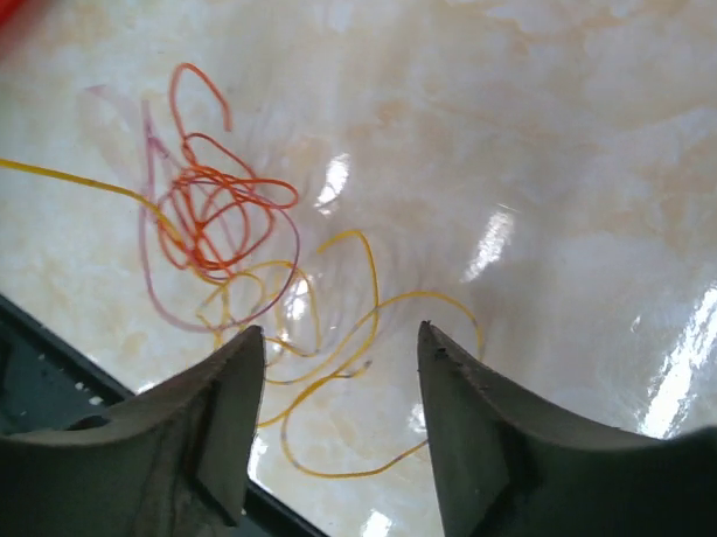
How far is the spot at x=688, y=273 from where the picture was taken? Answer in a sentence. The picture puts the spot at x=688, y=273 at a depth of 166 mm.
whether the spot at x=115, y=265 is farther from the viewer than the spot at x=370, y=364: yes
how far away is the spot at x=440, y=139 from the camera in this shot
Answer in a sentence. The estimated depth of the spot at x=440, y=139 from the camera is 202 mm.
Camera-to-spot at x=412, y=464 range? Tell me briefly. The camera depth at the spot at x=412, y=464 is 214 mm.
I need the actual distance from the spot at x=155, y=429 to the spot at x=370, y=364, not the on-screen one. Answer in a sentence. The distance separating the spot at x=155, y=429 and the spot at x=370, y=364 is roughly 157 mm.
